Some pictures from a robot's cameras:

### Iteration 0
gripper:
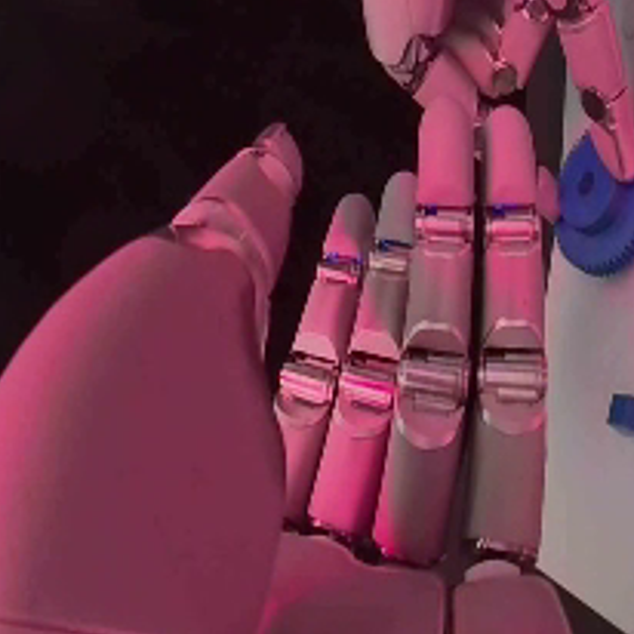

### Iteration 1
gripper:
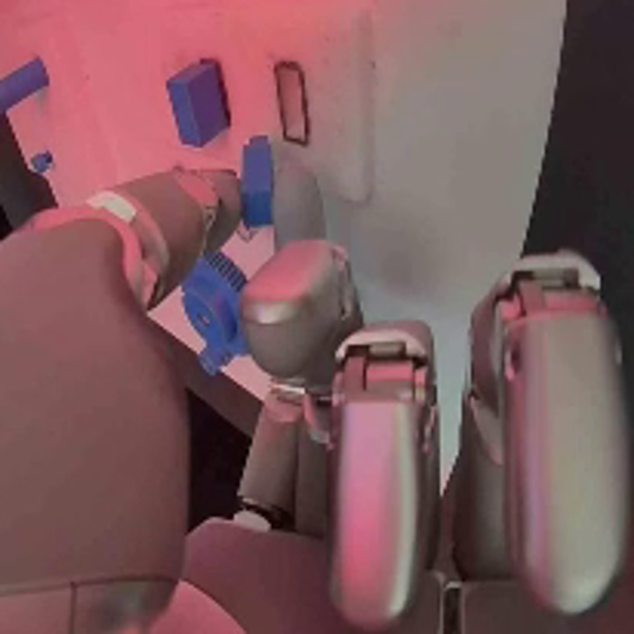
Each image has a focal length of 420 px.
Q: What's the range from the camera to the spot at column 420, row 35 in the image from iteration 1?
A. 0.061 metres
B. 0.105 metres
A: B.
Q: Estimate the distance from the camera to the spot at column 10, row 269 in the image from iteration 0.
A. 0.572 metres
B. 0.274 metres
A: A.
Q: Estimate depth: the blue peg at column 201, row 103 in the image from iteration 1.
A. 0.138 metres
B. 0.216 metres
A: A.
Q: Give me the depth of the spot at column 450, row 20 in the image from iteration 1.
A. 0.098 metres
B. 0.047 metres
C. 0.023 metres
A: A.
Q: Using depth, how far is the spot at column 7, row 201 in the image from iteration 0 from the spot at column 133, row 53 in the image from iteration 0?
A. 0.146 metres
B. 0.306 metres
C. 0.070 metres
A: B.
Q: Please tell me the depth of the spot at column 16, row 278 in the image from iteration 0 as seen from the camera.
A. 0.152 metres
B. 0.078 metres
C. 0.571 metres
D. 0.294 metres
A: C.
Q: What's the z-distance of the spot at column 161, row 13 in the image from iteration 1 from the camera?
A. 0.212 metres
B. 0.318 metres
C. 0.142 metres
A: C.
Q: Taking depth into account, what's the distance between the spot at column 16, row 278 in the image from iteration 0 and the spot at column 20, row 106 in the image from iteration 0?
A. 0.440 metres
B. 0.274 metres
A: B.
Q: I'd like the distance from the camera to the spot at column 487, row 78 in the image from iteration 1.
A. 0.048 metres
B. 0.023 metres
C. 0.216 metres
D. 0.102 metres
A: D.
